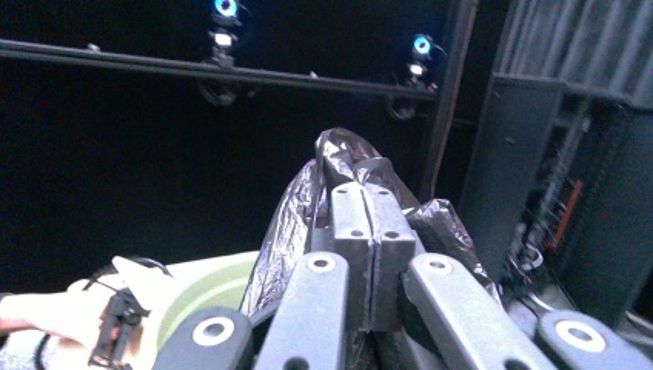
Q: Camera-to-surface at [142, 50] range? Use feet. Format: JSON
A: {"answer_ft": 3}
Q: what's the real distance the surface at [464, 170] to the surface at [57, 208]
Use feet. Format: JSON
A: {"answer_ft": 6}
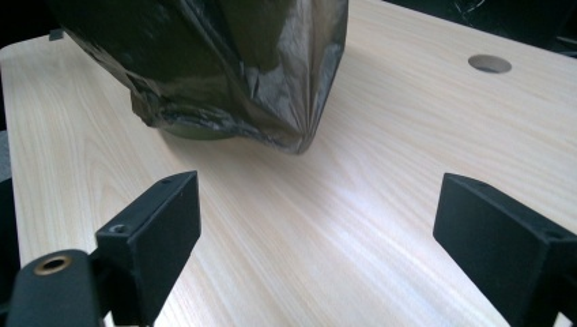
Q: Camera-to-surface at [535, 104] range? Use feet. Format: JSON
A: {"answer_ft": 1}
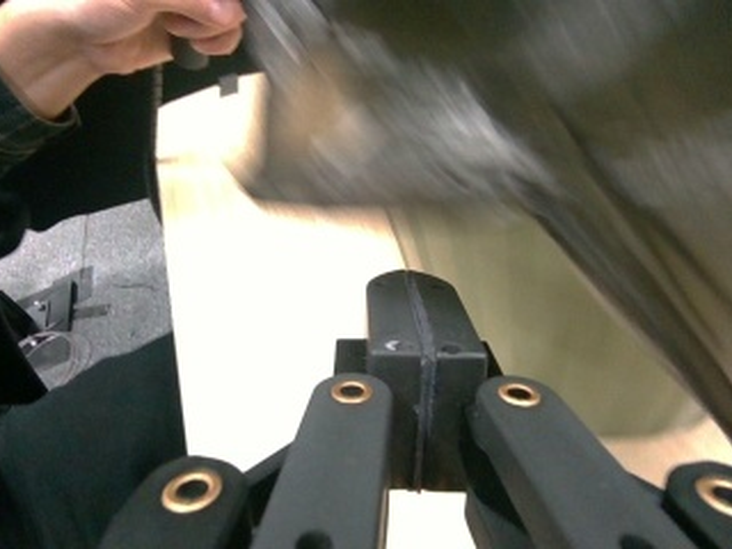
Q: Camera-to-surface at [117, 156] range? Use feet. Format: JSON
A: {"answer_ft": 4}
